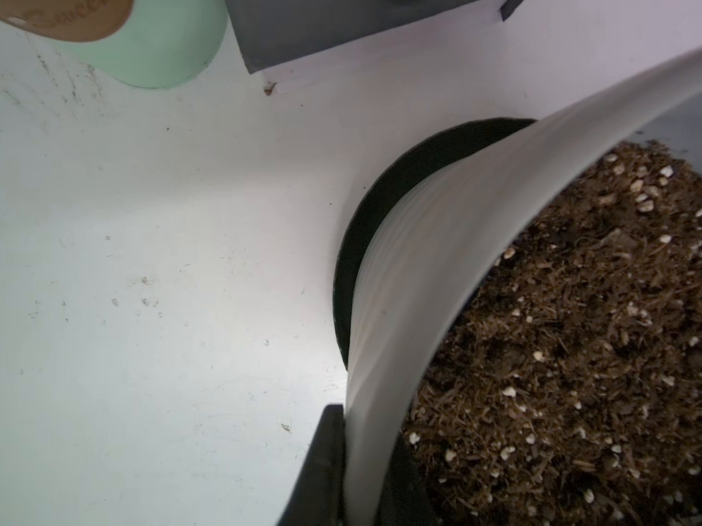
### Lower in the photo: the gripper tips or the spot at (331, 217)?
The gripper tips.

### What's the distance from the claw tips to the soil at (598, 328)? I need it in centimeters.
Approximately 11.9cm.

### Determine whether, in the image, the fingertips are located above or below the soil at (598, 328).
Below.

